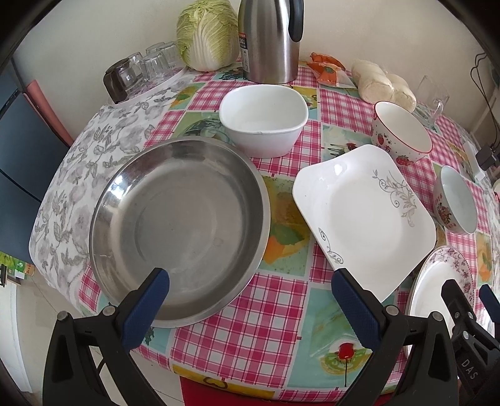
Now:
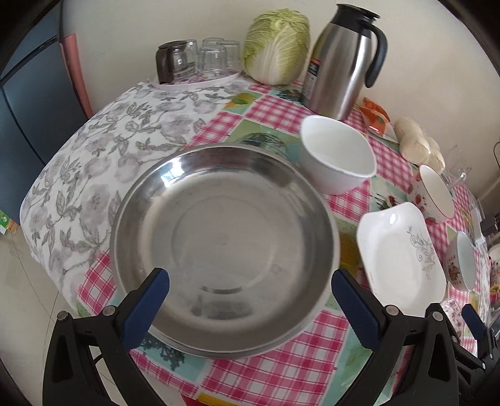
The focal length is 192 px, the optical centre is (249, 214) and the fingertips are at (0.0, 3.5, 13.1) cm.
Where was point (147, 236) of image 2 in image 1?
[116, 239]
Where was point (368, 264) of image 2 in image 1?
[316, 219]
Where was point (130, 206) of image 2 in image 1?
[98, 219]
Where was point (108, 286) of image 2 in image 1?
[97, 284]
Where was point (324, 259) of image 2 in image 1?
[257, 222]
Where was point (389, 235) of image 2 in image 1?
[347, 184]
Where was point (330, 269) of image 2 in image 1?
[261, 229]
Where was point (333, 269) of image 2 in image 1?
[264, 229]
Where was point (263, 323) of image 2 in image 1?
[211, 290]
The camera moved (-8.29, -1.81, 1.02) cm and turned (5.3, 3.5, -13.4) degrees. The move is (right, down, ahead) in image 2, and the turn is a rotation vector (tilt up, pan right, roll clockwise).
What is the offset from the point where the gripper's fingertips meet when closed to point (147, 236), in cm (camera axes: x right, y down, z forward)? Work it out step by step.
Same point in image 1: (116, 239)
Lens distortion: too large to triangulate
Estimated depth ~ 19.5 cm
Right of the camera ~ -11.6 cm
Down from the camera ~ 2.4 cm
From the fingertips = (right, down, depth) - fingertips = (-11.6, 2.4, 19.5) - (0.0, 3.5, 13.1) = (-11.6, -1.1, 6.4) cm
Between the fingers? no
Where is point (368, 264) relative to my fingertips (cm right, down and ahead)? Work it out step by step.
Same point in image 1: (316, 219)
Lens distortion: too large to triangulate
Estimated depth ~ 17.7 cm
Right of the camera ~ 13.2 cm
Down from the camera ~ 5.4 cm
From the fingertips = (right, down, depth) - fingertips = (13.2, 5.4, 17.7) - (0.0, 3.5, 13.1) = (13.2, 1.9, 4.6) cm
Between the fingers? no
